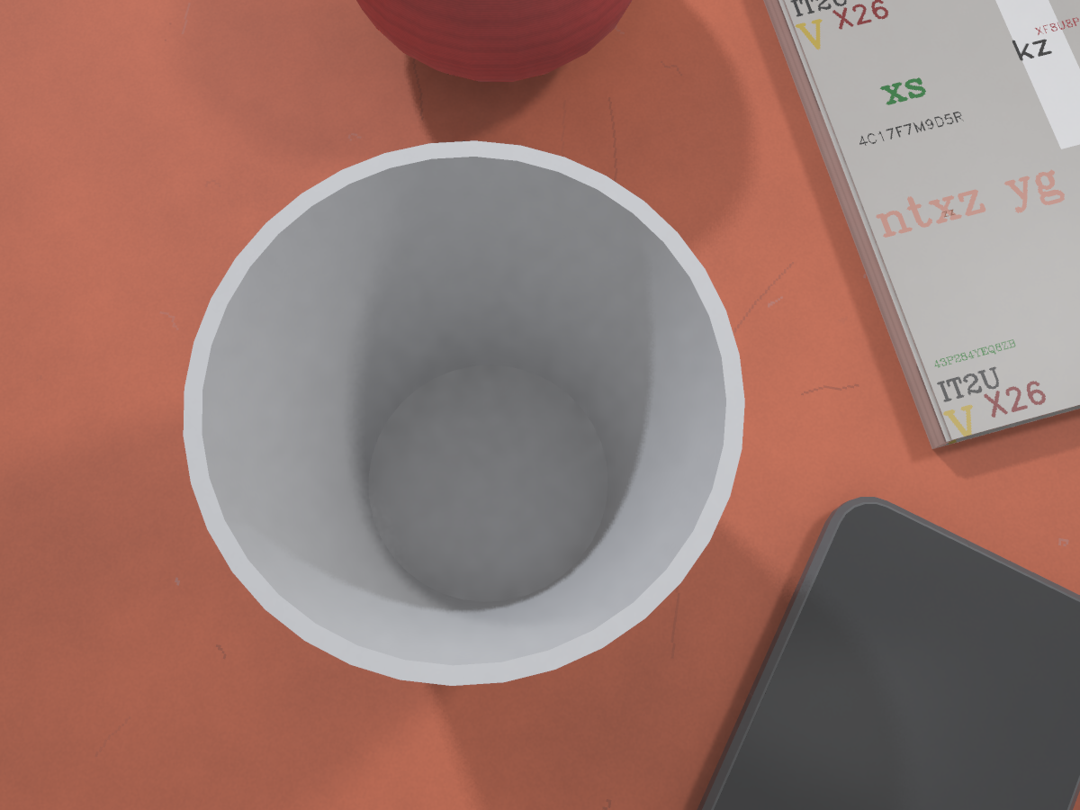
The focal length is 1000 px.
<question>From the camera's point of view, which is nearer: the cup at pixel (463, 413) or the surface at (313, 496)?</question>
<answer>the surface at (313, 496)</answer>
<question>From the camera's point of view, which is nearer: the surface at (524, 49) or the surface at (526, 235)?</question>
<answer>the surface at (526, 235)</answer>
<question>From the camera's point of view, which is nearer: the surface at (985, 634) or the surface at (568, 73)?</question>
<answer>the surface at (985, 634)</answer>
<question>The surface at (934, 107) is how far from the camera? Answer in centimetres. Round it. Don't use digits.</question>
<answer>twenty-six centimetres</answer>
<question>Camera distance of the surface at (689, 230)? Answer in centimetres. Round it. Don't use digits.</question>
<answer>twenty-six centimetres</answer>
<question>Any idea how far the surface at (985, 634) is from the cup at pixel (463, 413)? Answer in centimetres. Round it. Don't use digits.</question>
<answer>thirteen centimetres</answer>
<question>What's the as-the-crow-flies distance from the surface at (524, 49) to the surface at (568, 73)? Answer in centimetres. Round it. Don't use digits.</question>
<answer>four centimetres</answer>
